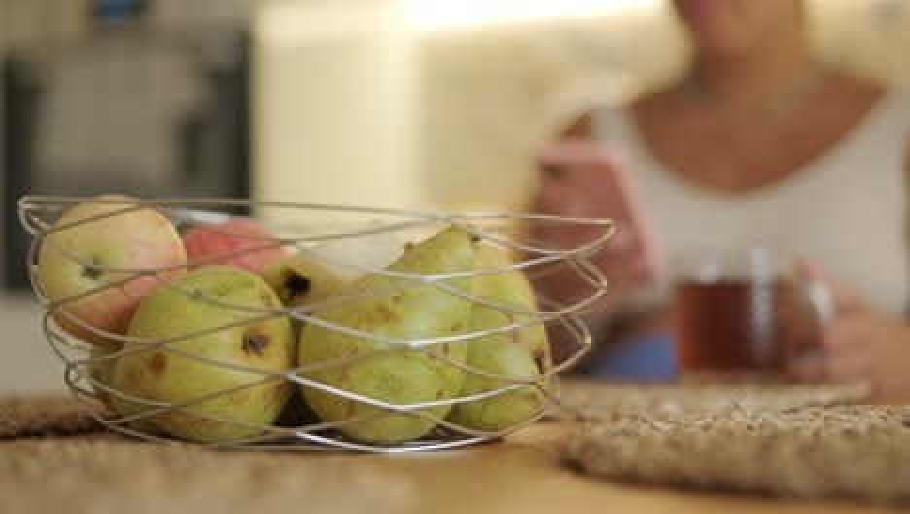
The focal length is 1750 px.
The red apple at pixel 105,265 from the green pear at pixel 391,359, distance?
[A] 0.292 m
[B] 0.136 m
B
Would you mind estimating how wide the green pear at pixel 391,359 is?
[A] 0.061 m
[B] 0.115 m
A
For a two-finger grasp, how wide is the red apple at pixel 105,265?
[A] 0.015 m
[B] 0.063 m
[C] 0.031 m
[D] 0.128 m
B
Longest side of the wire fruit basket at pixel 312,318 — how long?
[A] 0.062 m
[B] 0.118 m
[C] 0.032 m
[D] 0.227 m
D
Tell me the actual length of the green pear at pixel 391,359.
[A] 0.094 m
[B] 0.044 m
A
